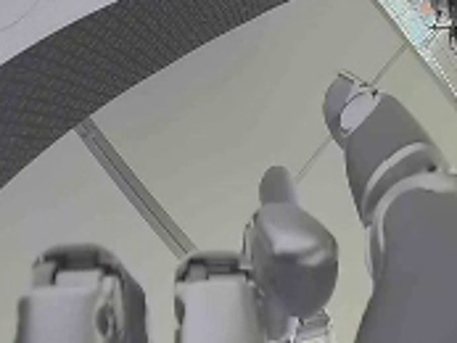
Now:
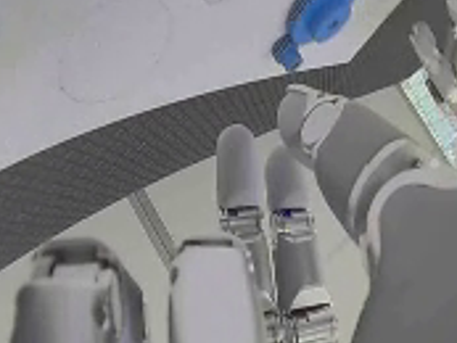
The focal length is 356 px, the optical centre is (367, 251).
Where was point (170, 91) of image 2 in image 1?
[81, 2]
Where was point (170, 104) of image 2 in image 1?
[86, 18]
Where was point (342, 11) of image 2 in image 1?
out of view
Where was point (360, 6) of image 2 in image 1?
out of view
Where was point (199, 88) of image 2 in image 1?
out of view
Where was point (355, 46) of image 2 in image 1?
out of view
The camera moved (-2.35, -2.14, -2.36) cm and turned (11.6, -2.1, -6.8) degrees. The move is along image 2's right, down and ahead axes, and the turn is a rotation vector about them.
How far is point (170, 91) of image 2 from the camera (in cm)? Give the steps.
Match in image 1: (81, 2)
Lens distortion: too large to triangulate
Depth by eye ≈ 21.0 cm
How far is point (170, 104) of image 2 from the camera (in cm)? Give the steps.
Match in image 1: (86, 18)
Lens distortion: too large to triangulate
Depth by eye ≈ 22.7 cm
